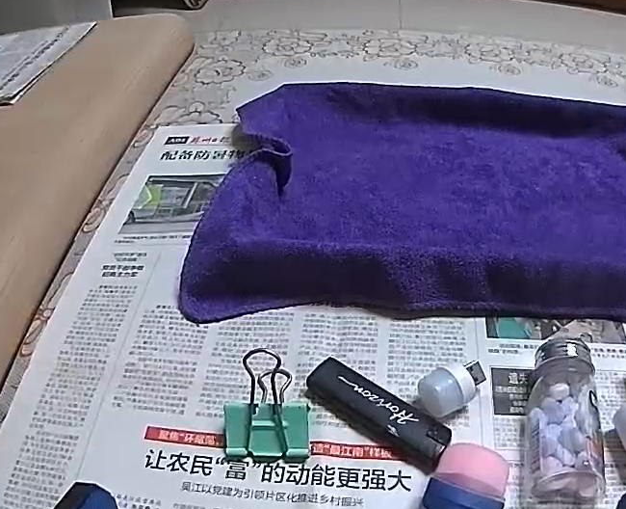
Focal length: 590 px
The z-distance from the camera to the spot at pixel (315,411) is 11.5 inches.
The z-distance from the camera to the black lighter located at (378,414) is 10.9 inches.
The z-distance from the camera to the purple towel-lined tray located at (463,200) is 16.0 inches.
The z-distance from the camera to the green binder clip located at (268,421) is 11.0 inches.
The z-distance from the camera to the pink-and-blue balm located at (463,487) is 9.3 inches.
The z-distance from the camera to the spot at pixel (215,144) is 19.3 inches.
